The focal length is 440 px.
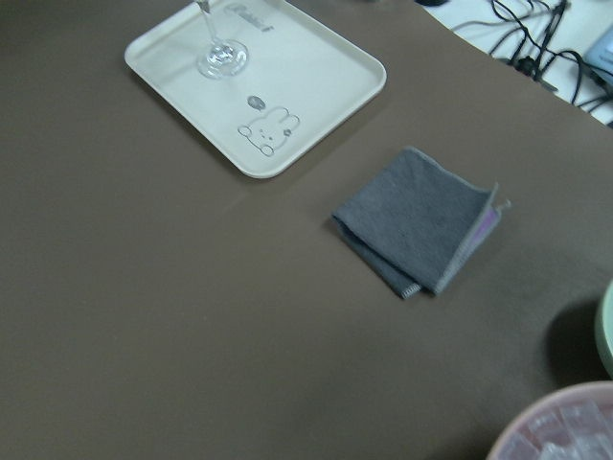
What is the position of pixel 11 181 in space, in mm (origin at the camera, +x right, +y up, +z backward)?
(-353, 56, -527)

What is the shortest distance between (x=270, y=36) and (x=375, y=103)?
0.186 meters

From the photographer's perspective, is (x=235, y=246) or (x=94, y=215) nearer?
(x=235, y=246)

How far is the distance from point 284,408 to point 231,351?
71 mm

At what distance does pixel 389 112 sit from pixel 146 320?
13.81 inches

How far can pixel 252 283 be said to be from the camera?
0.436 m

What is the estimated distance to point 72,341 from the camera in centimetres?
42.6

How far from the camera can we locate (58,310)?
44.3 cm

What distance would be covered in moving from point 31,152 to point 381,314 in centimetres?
46.6

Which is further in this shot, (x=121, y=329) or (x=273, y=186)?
(x=273, y=186)

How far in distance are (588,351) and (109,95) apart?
608 mm

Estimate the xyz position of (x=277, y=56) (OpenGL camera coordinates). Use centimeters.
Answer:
(-4.0, 22.7, -58.2)

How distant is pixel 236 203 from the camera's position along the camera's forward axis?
0.482 m

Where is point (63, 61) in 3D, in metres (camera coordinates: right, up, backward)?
(-0.343, 0.235, -0.621)

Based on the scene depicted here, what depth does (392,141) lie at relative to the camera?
501mm

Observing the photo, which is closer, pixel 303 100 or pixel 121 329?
pixel 121 329

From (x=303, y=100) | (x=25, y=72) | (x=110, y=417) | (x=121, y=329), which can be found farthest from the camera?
(x=25, y=72)

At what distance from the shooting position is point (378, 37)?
22.87 inches

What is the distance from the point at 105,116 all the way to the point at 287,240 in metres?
0.302

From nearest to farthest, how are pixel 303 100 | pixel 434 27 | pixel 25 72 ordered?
pixel 303 100 → pixel 434 27 → pixel 25 72

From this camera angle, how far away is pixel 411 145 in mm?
495

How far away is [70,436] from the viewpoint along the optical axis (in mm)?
385

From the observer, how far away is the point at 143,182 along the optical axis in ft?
1.665
